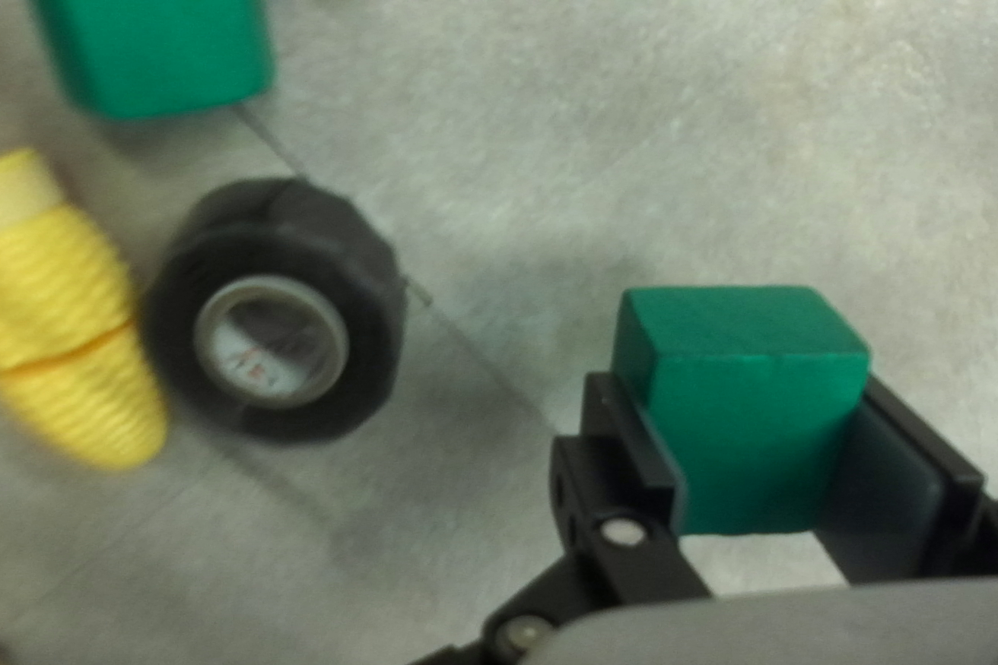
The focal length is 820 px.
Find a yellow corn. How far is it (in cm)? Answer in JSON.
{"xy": [55, 327], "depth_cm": 16.8}
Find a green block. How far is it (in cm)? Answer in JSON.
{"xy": [762, 434], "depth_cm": 14.4}
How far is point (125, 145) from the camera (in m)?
0.178
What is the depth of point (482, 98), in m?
0.170
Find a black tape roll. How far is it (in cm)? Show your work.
Location: (276, 313)
Edge pixels: (224, 425), (344, 200)
Span in pixels = sqrt((344 - 224)**2 + (425 - 200)**2) = 255 px
Real span ~ 5.7 cm
Depth = focal length * real span / span in pixels = 820 * 5.7 / 255 = 18.3 cm
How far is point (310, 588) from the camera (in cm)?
26.3
